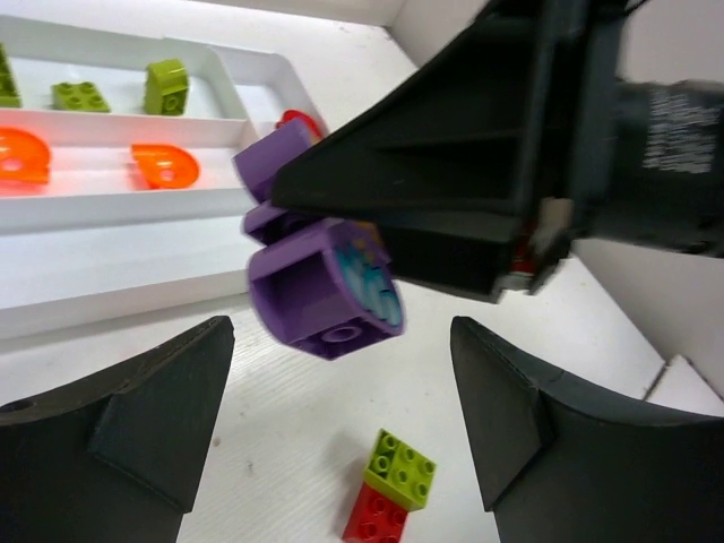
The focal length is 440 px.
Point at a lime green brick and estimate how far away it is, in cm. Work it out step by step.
Position in the image: (398, 472)
Edges: (371, 454), (429, 491)
Size in pixels = √((429 - 371)² + (491 - 454)²) = 69 px
Actual size ≈ 4.5 cm
Depth = focal length · actual size / size in pixels = 440 · 4.5 / 69 = 28.7 cm
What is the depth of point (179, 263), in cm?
33.5
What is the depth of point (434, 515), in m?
0.324
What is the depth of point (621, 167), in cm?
14.1
